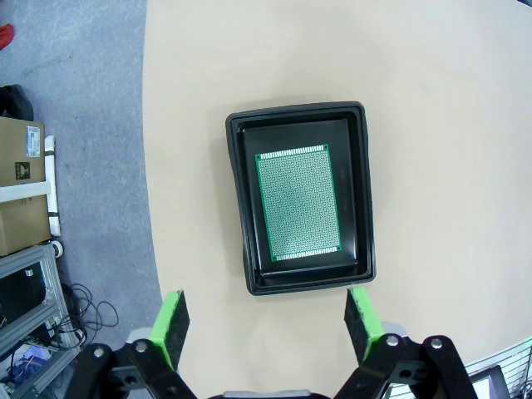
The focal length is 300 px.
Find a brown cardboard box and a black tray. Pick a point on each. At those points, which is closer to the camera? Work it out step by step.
Brown cardboard box: pixel (25, 228), depth: about 101.2 cm
Black tray: pixel (333, 124), depth: about 30.8 cm
Depths: 30.8 < 101.2
Answer: black tray
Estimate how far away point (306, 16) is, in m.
0.298
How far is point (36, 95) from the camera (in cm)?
112.7
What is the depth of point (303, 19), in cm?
29.8
